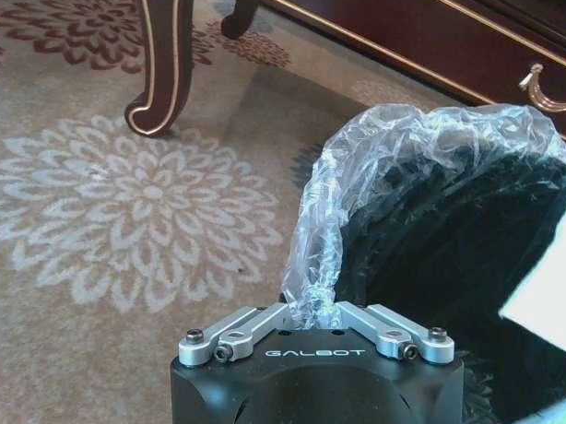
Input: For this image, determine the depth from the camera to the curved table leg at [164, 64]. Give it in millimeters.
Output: 614
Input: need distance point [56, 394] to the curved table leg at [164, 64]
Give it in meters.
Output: 0.502
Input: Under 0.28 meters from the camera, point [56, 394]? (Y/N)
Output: N.
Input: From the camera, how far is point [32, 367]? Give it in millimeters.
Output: 373
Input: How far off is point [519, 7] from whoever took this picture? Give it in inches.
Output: 19.6
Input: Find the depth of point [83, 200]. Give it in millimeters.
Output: 545
